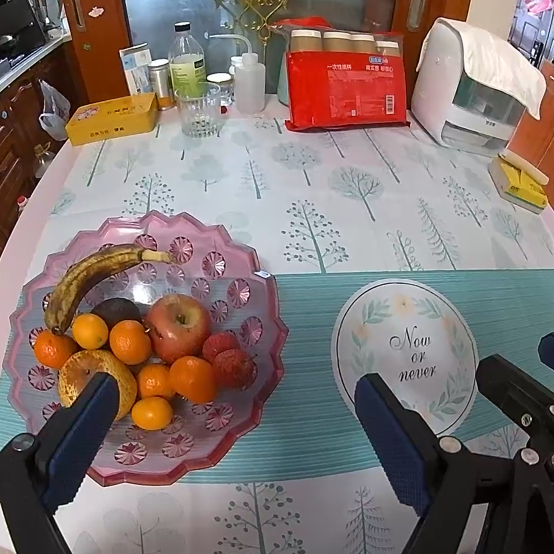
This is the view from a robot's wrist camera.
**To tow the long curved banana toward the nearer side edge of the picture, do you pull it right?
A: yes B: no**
B

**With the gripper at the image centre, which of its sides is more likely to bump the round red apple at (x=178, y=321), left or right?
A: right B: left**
B

